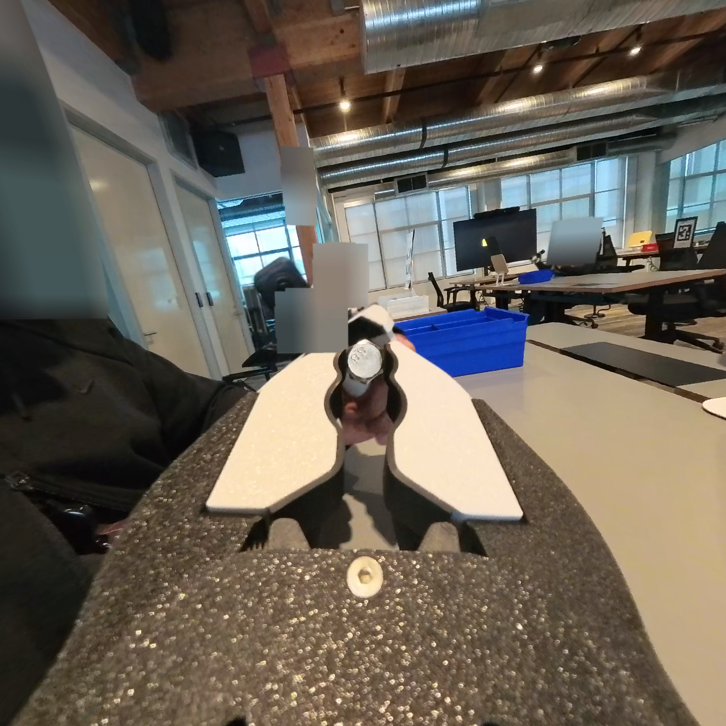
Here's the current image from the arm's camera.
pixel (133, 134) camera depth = 2.570 meters
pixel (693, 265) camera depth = 3.379 meters
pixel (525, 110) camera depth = 4.045 meters
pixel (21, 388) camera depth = 0.227 meters
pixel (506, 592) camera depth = 0.047 meters
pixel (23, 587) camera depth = 0.164 meters
